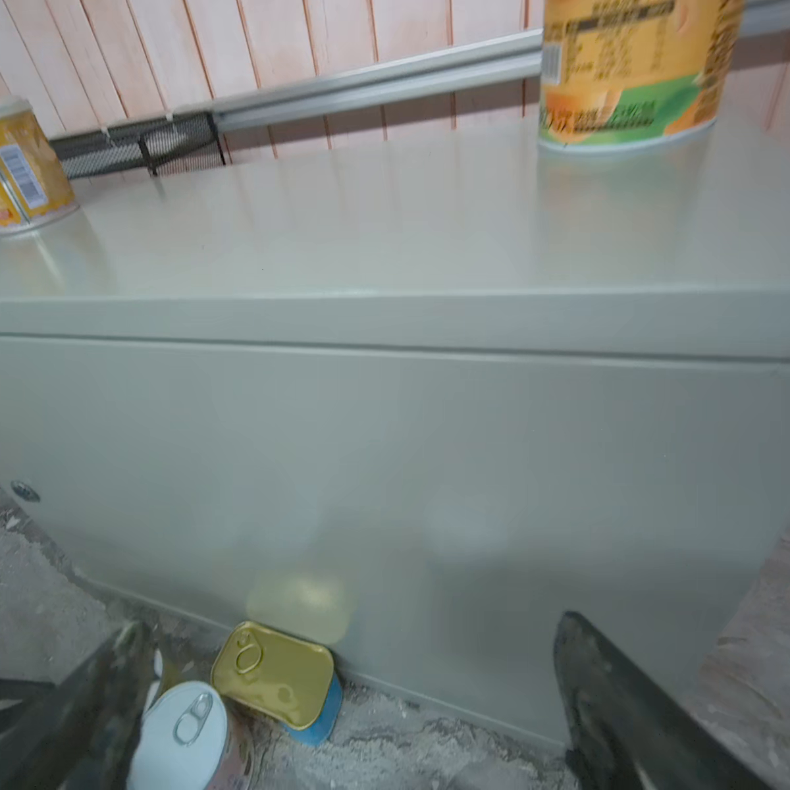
Hey, is the pink can located at (193,752) within 20 inches of your fingertips right now? -> yes
How far should the hand move laterally to line up with the gold tin located at (272,670)? -> 2.3 inches left
In the eye-in-hand camera, how far vertically is the gold tin located at (272,670) from the gripper's approach line? -> 10.3 inches down
Along the tool's pointing axis, how far past the tip is the gold tin located at (272,670)? -> 6.3 inches
